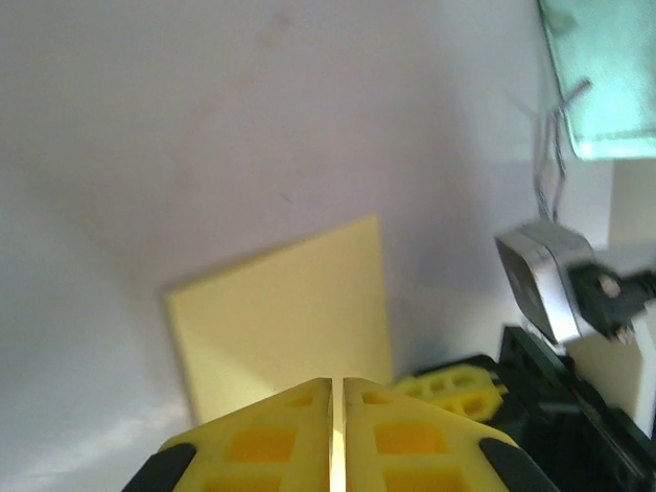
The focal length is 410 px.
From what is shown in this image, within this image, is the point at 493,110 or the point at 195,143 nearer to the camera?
the point at 195,143

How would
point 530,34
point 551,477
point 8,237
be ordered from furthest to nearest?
point 530,34, point 551,477, point 8,237

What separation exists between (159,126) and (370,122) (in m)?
0.09

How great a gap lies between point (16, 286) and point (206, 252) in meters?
0.05

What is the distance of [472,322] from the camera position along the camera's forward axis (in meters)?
0.26

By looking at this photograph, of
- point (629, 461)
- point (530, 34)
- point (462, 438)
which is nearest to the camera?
point (462, 438)

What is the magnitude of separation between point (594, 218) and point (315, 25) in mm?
446

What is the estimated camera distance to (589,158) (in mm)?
373

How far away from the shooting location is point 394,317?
0.20 m

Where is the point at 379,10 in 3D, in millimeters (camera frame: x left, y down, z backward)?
(-21, -97, -167)

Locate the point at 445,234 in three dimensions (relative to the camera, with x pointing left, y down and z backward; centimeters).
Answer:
(-6.5, -0.6, -22.6)

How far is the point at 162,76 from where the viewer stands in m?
0.11

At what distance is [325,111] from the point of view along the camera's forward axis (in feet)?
0.50

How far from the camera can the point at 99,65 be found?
0.324 ft

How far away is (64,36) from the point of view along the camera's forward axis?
9.3 centimetres

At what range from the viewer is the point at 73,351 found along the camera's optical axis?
10.2 cm

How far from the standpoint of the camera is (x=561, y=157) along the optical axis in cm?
33.1

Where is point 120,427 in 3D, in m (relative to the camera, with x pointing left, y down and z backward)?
(0.057, 0.050, -0.112)

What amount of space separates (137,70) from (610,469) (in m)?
0.20

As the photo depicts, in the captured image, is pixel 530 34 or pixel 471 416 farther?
pixel 530 34

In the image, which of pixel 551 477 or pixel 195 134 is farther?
pixel 551 477

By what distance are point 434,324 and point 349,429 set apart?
0.17m

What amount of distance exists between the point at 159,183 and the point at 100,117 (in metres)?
0.02
